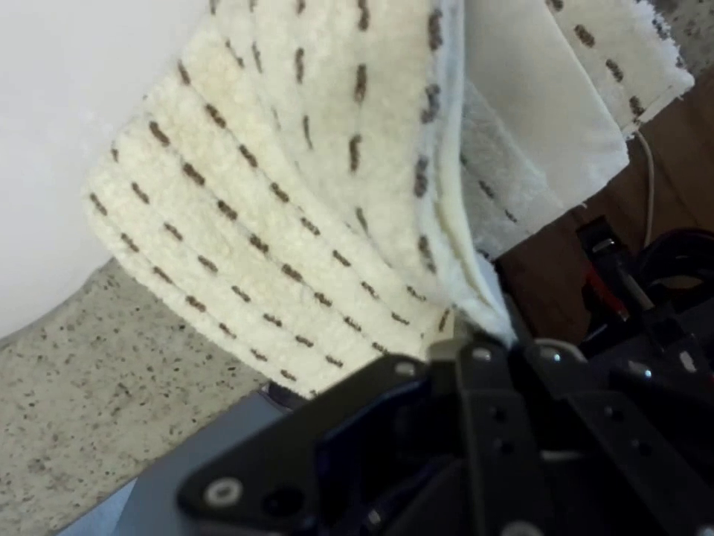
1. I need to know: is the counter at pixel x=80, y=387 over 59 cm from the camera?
No.
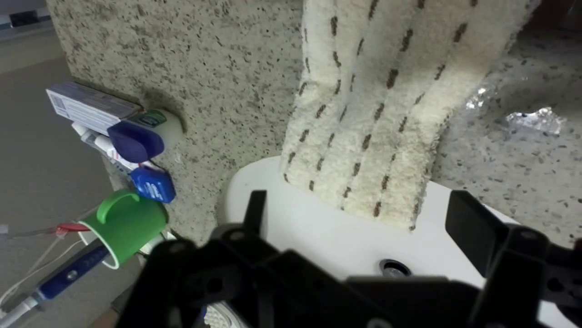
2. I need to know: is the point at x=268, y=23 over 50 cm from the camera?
No.
